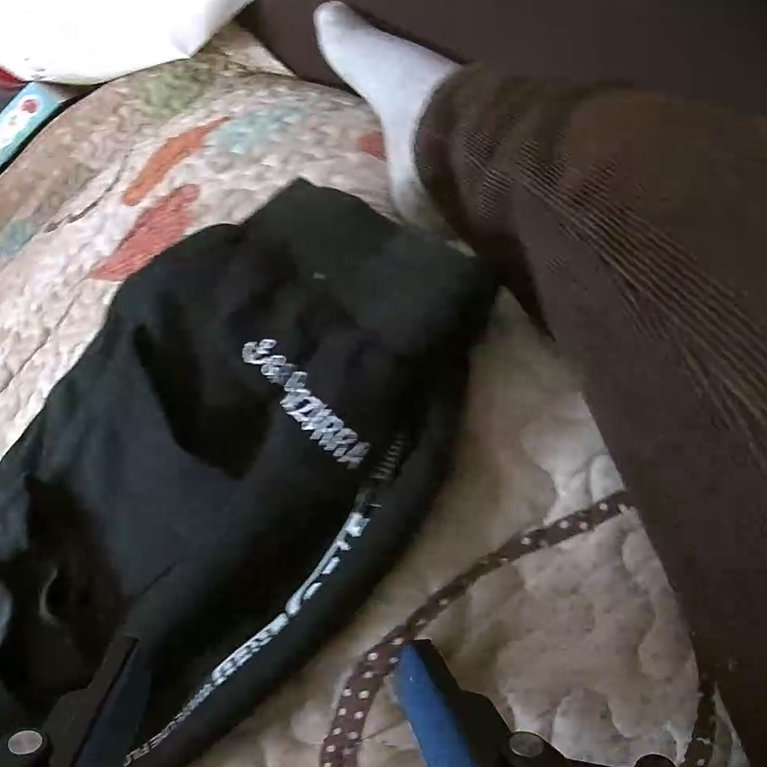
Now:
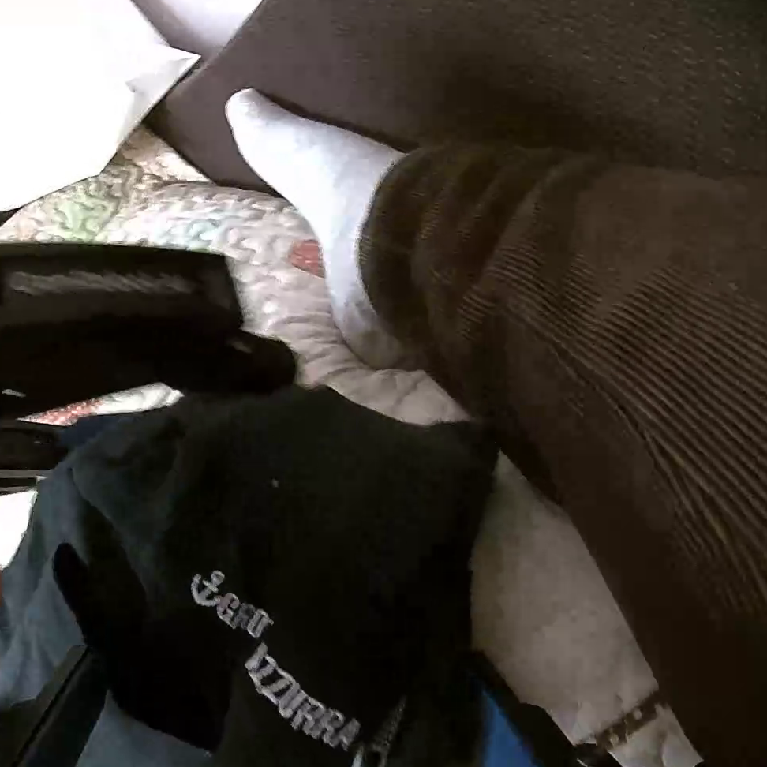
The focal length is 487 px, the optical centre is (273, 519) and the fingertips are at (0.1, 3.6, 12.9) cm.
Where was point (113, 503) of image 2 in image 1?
[185, 291]
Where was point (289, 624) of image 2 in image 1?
[318, 374]
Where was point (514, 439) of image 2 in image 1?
[516, 280]
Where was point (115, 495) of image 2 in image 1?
[188, 286]
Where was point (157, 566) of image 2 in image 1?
[217, 337]
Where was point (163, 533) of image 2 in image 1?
[226, 312]
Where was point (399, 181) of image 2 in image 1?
[449, 87]
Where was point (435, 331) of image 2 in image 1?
[463, 200]
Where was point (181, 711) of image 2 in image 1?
[218, 454]
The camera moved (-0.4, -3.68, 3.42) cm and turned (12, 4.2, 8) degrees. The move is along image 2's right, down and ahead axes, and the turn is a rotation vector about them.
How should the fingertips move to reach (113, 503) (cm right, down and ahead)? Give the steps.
In image 1: (185, 291)
Lens distortion: too large to triangulate
Depth ≈ 13.7 cm
Right of the camera ≈ -4.7 cm
Down from the camera ≈ -0.5 cm
Offset = (right, down, depth) - fingertips = (-4.7, -0.5, 13.7) - (0.1, 3.6, 12.9) = (-4.8, -4.1, 0.8) cm
Is that point where the fingertips would close? no
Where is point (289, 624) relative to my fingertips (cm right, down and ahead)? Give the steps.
In image 1: (318, 374)
Lens distortion: small
Without the rotation = (318, 374) rotated by (-12, -4.2, -8) degrees = (268, 478)
Parallax in y = 478 - 624 = -146 px
Pixels from centre = 478 - 519 = -41 px
Depth = (focal length * move down - pixels from centre * move ahead) / parallax = (487 * (-3.68) - (-41) * 3.42) / (-146) = (-1792.16 - (-140.22)) / (-146) = -1651.94 / (-146) = 11.3 cm
Right of the camera = (x - centre x) * depth / focal length = (289 - 273) * 11.3 / 487 = 0.4 cm
Down from the camera = (y - centre y) * depth / focal length = (624 - 519) * 11.3 / 487 = 2.4 cm
Offset = (right, down, depth) - fingertips = (0.4, 2.4, 11.3) - (0.1, 3.6, 12.9) = (0.3, -1.2, -1.6) cm
Is that point where the fingertips would close? maybe
